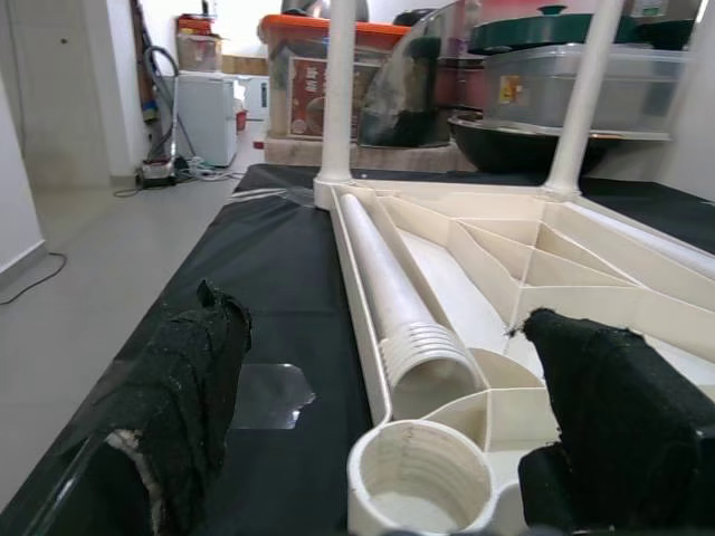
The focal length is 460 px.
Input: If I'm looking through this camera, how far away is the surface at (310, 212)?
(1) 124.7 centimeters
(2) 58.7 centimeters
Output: (2)
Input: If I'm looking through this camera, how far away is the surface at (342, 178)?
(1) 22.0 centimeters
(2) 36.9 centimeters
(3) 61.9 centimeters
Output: (3)
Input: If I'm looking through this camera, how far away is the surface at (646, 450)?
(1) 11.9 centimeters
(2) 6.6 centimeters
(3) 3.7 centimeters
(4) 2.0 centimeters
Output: (2)
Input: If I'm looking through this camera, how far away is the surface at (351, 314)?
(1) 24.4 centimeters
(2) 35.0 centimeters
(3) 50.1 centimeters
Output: (2)
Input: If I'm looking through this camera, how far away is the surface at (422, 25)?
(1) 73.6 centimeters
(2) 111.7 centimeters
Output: (2)
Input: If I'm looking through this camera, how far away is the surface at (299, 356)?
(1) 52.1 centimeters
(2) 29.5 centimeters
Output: (2)
